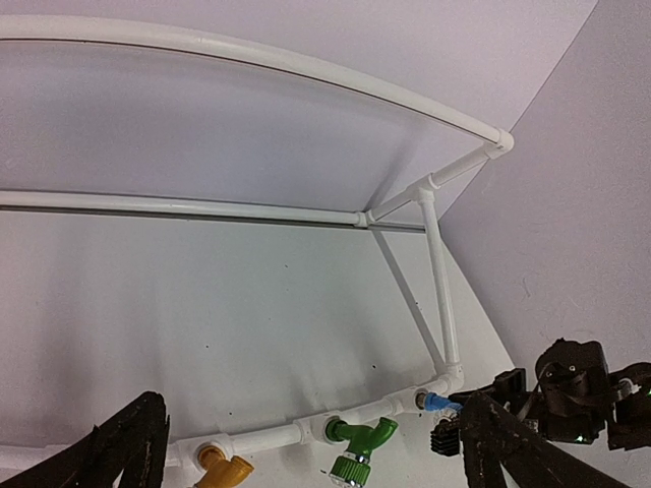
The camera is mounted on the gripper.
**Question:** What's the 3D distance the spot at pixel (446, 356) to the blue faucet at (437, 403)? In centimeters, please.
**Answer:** roughly 16.0 centimeters

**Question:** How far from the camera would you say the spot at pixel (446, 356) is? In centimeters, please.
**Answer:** roughly 55.1 centimeters

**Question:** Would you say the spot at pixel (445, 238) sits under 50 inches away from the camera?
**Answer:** yes

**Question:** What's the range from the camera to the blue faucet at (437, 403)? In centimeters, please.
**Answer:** roughly 40.6 centimeters

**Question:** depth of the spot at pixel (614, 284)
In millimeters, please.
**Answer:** roughly 501 millimeters

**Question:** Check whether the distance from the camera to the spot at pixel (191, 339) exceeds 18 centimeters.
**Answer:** yes

